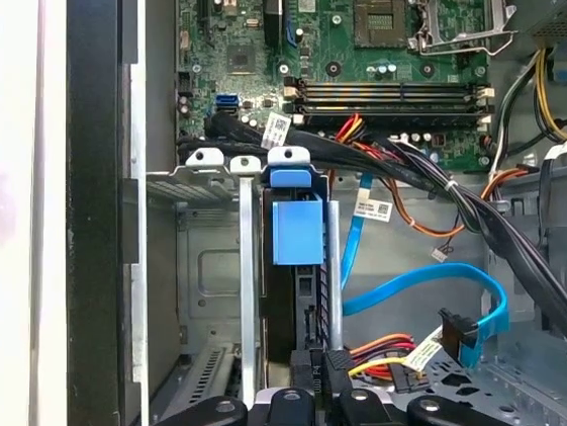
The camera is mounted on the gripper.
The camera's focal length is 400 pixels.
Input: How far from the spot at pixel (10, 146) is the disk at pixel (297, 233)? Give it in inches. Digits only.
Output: 11.0
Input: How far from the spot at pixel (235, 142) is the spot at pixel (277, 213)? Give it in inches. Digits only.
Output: 4.0
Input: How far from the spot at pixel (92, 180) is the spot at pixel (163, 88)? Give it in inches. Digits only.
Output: 5.4
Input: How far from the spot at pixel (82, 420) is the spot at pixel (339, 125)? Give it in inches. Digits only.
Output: 9.4
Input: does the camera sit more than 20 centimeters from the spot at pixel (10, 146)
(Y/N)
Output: Y
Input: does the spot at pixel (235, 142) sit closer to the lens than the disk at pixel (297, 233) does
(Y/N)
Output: N
